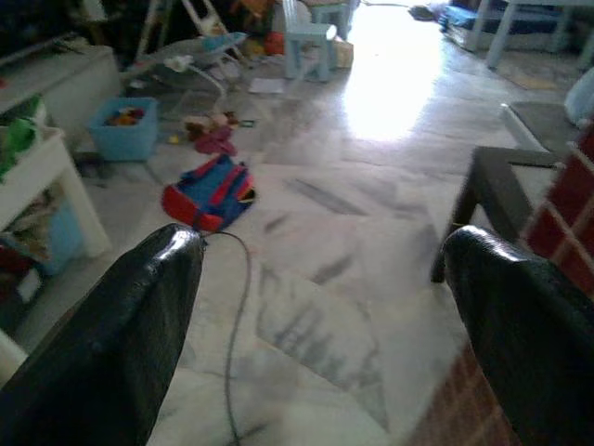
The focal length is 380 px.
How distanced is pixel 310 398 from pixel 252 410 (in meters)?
0.127

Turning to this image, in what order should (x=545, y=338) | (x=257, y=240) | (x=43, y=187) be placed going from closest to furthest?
1. (x=545, y=338)
2. (x=43, y=187)
3. (x=257, y=240)

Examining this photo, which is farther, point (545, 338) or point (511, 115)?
point (511, 115)

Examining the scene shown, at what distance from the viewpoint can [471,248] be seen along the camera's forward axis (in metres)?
0.089

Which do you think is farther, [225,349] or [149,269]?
[225,349]

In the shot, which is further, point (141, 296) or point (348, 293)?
point (348, 293)

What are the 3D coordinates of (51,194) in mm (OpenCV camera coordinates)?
(-628, -67, 967)

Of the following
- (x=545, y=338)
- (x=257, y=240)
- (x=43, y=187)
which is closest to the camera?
(x=545, y=338)

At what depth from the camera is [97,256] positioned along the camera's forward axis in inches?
44.55

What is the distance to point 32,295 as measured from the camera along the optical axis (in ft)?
3.230

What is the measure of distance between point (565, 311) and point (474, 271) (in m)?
0.024

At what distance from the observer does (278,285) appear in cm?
105.1

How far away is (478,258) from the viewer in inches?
3.36

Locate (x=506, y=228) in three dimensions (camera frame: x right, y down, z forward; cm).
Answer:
(38.5, 1.3, 69.4)

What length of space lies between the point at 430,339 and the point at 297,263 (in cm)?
40.9

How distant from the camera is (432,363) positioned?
880mm

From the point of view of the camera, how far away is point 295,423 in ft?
2.613

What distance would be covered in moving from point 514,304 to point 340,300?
3.159 ft

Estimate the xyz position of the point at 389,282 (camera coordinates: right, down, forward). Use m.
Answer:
(0.257, 0.173, 1.057)

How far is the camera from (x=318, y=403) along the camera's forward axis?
822 mm

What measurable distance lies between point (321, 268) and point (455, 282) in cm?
100.8

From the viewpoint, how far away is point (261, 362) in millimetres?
887

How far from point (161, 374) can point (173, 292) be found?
1.6cm
